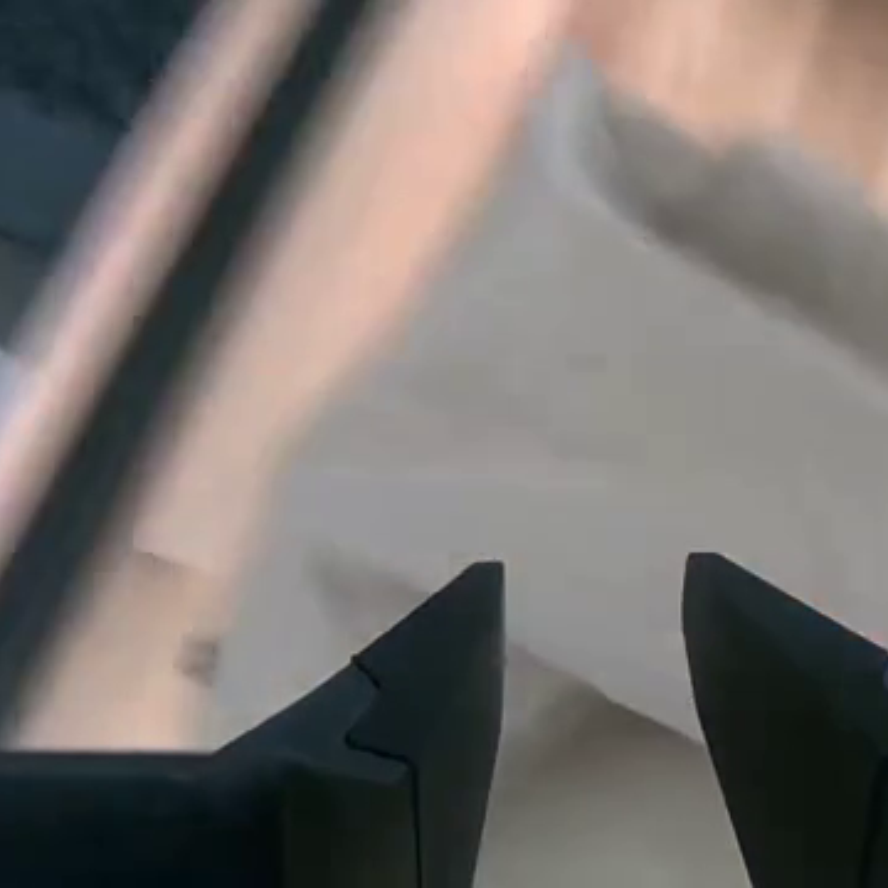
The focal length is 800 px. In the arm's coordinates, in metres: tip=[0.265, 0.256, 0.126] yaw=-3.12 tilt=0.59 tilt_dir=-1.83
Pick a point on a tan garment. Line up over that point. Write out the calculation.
Tan garment: at (689, 373)
Where the gripper would land: (489, 616)
Offset right in the image ~ 0.049 m
Offset up in the image ~ 0.065 m
Image right, in the arm's axes = (cos(yaw), sin(yaw)) = (cos(-3.12), sin(-3.12)) = (-1.000, -0.022)
Image up, in the arm's axes = (-sin(yaw), cos(yaw)) = (0.022, -1.000)
Move = offset right * image right + offset up * image up = 0.049 * (-1.000, -0.022) + 0.065 * (0.022, -1.000) = (-0.048, -0.066) m
Target = tip + move = (0.265, 0.256) + (-0.048, -0.066) = (0.217, 0.190) m
Length of the move = sqrt((-0.048)**2 + (-0.066)**2) = 0.082 m
Lined up before the move (within 0.02 m)? 0.082 >= 0.02, so no
